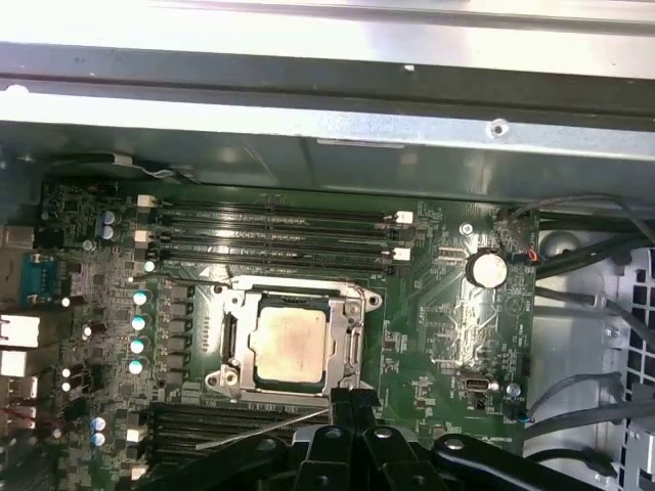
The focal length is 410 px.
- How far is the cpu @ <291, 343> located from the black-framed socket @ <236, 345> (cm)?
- approx. 3.3 cm
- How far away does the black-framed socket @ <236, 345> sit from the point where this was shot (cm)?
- approx. 24.2 cm
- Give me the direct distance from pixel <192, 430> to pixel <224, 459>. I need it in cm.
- approx. 16.4 cm
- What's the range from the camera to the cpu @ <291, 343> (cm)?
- approx. 24.0 cm
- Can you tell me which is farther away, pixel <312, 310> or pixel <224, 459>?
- pixel <312, 310>
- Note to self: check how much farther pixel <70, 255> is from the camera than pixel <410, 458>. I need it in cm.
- approx. 14.9 cm
